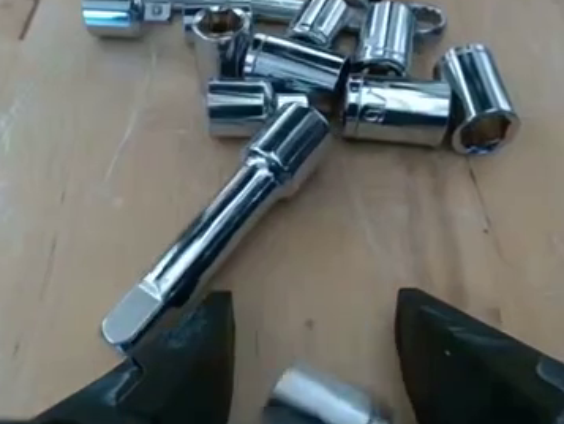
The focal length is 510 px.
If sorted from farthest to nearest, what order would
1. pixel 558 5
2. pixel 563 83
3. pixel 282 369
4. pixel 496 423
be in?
pixel 558 5 → pixel 563 83 → pixel 282 369 → pixel 496 423

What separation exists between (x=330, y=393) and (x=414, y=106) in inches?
2.94

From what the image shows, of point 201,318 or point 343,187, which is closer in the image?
point 201,318

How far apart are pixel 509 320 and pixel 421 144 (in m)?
0.053

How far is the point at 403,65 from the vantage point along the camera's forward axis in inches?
5.49

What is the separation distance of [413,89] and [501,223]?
0.133 feet

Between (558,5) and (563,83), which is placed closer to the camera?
(563,83)

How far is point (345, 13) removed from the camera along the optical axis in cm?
15.6

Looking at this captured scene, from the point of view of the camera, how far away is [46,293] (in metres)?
0.113

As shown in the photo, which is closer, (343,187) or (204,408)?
(204,408)

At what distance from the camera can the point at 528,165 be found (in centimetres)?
14.2

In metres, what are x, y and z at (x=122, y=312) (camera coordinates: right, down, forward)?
(-0.033, 0.021, 0.105)

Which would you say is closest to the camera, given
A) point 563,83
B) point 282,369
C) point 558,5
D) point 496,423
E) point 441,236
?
point 496,423

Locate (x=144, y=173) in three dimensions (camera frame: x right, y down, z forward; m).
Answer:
(-0.036, -0.010, 0.134)

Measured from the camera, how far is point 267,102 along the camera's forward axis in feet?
0.437

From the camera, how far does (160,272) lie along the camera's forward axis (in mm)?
107

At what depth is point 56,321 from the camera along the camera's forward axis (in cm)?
10.9

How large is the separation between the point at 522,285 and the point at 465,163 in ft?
0.121

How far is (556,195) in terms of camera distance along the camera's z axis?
13.6cm

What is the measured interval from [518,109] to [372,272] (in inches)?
2.90

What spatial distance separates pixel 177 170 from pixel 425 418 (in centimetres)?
8.4

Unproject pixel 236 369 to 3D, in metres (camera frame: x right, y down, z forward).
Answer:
(-0.010, 0.033, 0.105)

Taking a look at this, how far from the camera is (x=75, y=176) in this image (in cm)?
13.2
